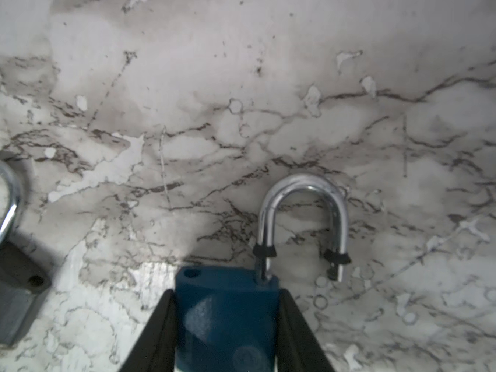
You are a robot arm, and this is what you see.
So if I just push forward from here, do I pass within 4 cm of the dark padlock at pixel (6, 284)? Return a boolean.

False

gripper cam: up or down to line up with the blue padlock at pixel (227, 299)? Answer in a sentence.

Shift up, then it points at the blue padlock at pixel (227, 299).

